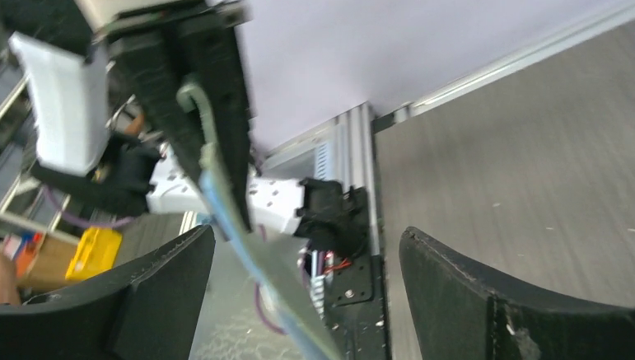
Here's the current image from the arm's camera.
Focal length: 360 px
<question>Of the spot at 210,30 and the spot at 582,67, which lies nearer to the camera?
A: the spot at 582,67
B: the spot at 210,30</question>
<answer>B: the spot at 210,30</answer>
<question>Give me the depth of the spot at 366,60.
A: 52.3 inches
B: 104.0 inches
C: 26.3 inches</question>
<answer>C: 26.3 inches</answer>
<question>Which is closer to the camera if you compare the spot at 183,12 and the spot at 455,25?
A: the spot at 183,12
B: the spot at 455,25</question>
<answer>A: the spot at 183,12</answer>
